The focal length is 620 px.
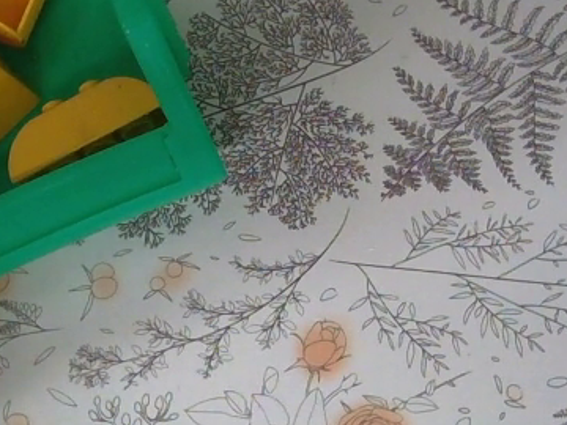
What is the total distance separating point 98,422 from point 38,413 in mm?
26

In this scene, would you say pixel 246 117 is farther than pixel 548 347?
Yes

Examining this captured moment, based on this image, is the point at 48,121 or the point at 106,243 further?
the point at 106,243

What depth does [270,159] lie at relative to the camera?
0.832 feet

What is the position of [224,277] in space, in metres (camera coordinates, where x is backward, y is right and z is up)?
(-0.248, -0.024, -0.026)

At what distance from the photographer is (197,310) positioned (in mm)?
247

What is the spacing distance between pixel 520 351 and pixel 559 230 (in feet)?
0.16

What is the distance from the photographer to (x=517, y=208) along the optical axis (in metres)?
0.24

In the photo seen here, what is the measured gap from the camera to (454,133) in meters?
0.25

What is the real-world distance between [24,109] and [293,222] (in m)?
0.12

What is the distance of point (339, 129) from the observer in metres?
0.25

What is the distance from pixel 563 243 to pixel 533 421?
0.07 m

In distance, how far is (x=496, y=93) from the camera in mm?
249

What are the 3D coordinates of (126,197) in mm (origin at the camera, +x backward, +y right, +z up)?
(-221, -56, 5)

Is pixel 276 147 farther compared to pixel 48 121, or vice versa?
pixel 276 147

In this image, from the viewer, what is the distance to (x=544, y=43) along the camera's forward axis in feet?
0.82

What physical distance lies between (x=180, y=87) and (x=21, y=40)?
3.59 inches

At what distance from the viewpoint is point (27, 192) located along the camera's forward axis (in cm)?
21.2

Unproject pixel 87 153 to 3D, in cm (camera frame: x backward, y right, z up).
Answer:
(-23.2, -7.4, 2.2)

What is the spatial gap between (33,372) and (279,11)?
0.18m

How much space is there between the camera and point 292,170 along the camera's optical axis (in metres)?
0.25
